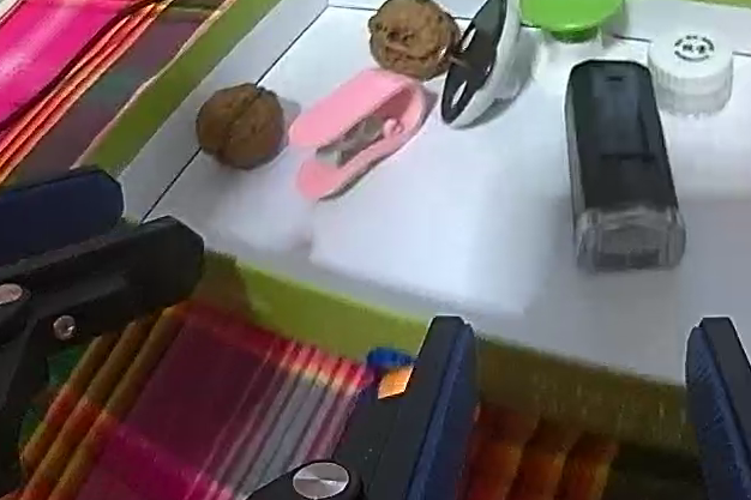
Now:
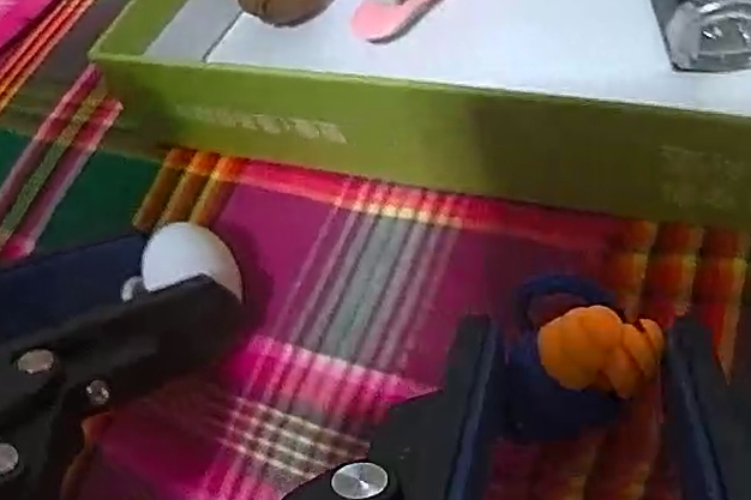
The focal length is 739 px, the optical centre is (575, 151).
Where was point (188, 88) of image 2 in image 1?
hidden
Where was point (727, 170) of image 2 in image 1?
[588, 398]
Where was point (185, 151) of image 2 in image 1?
hidden
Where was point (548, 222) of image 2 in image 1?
hidden
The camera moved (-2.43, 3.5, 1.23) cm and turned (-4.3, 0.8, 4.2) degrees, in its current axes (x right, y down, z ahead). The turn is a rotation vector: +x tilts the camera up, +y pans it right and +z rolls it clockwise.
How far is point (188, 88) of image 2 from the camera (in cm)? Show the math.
Match in image 1: hidden, so can't triangulate
Depth ≈ 16.2 cm
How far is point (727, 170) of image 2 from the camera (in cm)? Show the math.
Match in image 1: (588, 398)
Lens distortion: too large to triangulate
Depth ≈ 13.5 cm
